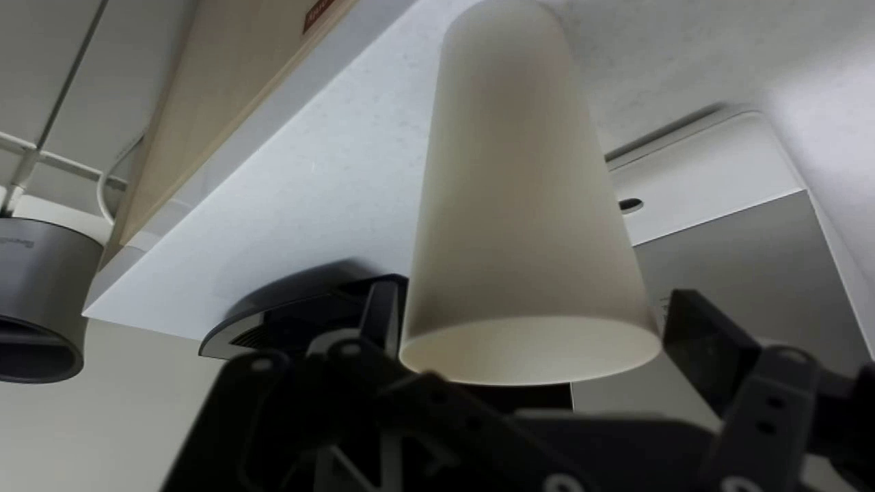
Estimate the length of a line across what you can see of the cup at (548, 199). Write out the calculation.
Actual size ~ 14.4 cm
Edges: (526, 385), (568, 43)
Size in the image = sqrt((568 - 526)**2 + (385 - 43)**2) = 345 px
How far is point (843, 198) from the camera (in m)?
0.358
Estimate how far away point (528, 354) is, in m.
0.189
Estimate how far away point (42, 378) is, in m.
0.680
